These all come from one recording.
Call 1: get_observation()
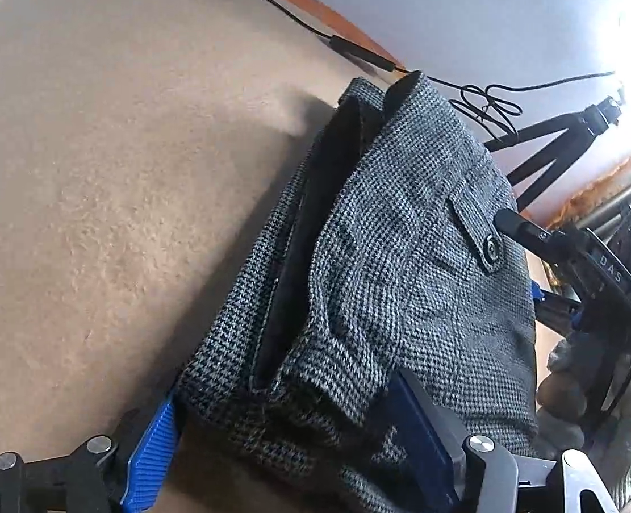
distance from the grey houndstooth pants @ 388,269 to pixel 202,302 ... 7cm
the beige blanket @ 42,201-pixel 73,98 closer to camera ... the beige blanket @ 42,201
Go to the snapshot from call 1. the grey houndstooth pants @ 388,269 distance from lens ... 13cm
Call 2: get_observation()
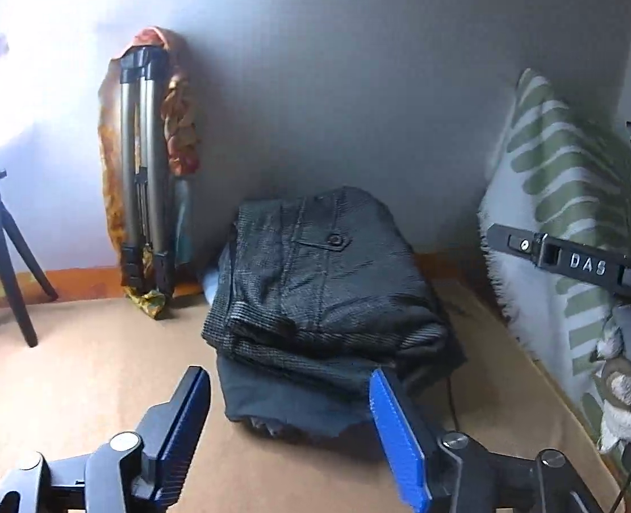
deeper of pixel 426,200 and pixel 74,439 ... pixel 426,200
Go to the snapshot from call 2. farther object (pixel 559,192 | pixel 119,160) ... pixel 559,192
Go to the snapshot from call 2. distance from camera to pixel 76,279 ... 38cm
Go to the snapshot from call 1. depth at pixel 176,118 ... 15cm
